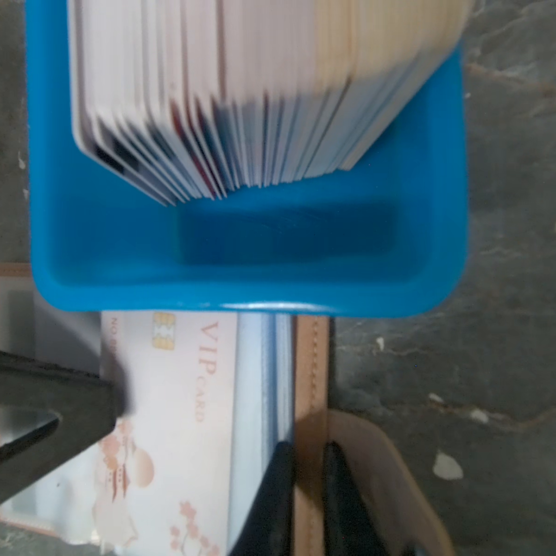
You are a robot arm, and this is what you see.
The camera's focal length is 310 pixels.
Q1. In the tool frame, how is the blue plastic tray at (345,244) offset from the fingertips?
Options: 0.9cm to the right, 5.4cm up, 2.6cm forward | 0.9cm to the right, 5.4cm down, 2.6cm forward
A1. 0.9cm to the right, 5.4cm up, 2.6cm forward

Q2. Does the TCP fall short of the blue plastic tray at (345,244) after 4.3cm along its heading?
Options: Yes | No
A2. No

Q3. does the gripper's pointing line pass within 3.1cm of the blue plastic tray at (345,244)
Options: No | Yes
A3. No

